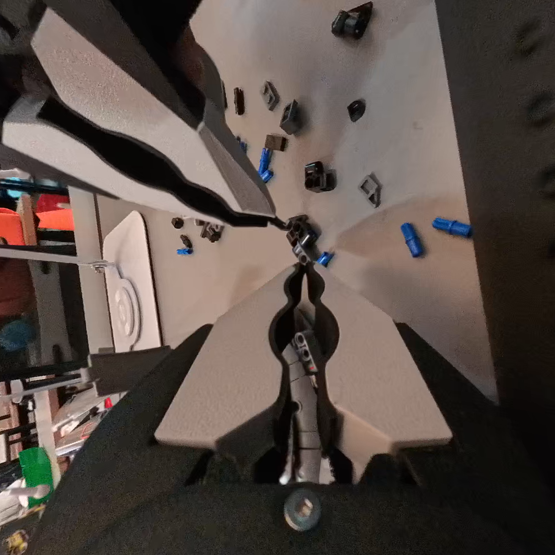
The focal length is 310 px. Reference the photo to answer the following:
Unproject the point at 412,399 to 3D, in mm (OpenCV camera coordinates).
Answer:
(32, 29, 67)

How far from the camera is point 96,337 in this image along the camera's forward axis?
0.566 m

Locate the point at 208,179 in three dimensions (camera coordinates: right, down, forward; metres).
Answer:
(-0.026, -0.038, 0.128)

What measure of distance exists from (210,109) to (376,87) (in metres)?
0.083

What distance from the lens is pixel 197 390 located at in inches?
2.92

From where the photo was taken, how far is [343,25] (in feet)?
0.498

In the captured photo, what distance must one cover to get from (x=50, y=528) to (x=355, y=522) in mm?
50

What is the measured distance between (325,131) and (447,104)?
6.4 centimetres

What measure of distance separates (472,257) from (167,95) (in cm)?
12.0

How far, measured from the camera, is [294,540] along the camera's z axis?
43 millimetres

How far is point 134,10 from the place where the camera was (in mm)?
86

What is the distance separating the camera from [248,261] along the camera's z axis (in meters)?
0.226

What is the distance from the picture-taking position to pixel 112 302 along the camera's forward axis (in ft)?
1.506

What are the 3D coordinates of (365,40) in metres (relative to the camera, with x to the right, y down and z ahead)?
(0.043, -0.112, 0.150)

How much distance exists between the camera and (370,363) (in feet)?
0.255

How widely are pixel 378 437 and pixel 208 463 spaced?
34 mm

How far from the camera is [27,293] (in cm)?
118.9
